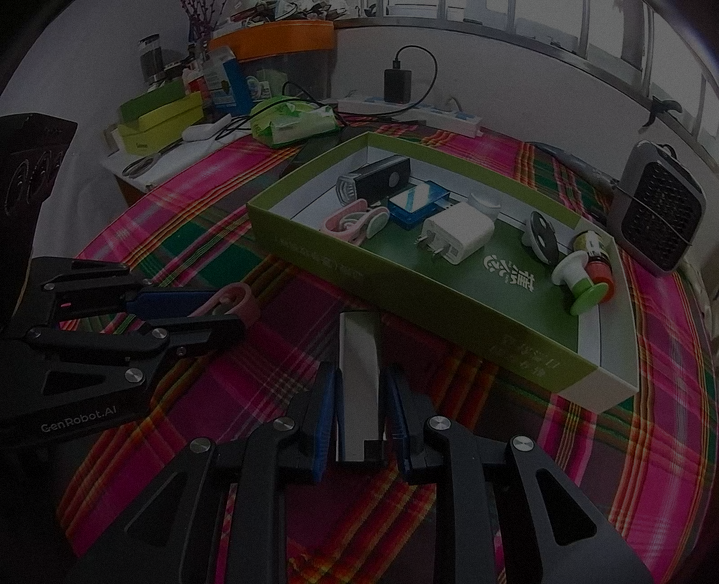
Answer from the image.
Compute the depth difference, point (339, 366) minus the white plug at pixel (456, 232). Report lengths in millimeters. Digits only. -34
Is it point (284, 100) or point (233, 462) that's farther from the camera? point (284, 100)
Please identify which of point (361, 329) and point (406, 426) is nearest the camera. point (406, 426)
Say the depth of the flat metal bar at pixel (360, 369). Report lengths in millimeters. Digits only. 121
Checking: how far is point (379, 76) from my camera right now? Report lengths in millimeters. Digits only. 460
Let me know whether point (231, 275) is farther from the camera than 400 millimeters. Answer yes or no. No
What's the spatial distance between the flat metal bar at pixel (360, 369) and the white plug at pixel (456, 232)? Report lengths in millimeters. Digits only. 99
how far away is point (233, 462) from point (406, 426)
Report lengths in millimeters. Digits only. 53
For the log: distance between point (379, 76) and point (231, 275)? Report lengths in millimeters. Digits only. 576
